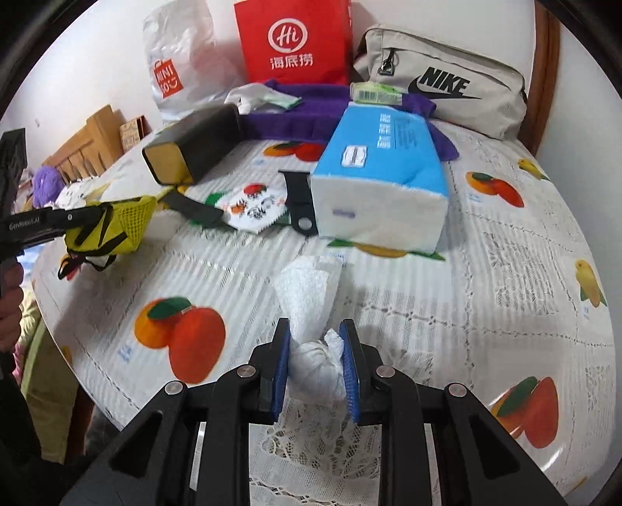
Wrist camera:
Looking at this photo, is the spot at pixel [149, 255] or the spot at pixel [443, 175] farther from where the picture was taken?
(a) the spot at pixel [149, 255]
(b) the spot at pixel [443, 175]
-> (a)
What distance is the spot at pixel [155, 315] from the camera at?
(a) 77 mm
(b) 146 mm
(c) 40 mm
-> (b)
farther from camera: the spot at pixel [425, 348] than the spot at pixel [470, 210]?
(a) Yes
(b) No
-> (b)
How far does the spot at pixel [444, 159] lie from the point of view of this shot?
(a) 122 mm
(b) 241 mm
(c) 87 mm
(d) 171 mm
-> (b)
